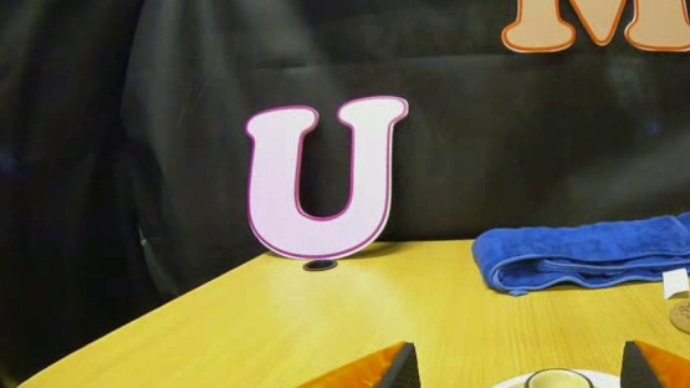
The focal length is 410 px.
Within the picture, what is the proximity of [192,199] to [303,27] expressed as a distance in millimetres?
379

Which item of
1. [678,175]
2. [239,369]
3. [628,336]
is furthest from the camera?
[678,175]

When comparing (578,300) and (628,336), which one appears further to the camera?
(578,300)

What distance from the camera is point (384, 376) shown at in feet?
0.40

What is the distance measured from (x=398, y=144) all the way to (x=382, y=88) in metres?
0.10

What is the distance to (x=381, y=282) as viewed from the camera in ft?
1.55

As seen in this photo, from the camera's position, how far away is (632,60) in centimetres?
44.1

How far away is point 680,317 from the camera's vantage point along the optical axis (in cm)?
22.1

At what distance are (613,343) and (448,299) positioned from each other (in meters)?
0.18

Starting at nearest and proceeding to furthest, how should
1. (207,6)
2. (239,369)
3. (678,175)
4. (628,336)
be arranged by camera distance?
(628,336) → (239,369) → (678,175) → (207,6)

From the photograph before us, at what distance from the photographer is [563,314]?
0.985 feet

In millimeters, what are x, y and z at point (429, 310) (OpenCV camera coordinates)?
(75, 129, 369)

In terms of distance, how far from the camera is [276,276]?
0.54m

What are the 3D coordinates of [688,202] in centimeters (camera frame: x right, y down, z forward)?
(51.9, 2.3, 44.4)

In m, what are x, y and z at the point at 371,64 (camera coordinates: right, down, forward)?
(0.030, -0.234, 0.616)

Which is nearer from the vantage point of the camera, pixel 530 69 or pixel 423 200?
pixel 530 69

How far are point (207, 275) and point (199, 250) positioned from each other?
0.171 feet

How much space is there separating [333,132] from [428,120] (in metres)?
0.16

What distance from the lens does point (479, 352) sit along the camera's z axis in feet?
0.90

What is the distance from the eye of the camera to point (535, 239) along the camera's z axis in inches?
17.21

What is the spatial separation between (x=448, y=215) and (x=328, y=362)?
0.38 meters

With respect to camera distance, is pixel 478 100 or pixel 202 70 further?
pixel 202 70

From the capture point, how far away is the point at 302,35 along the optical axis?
65.1 cm
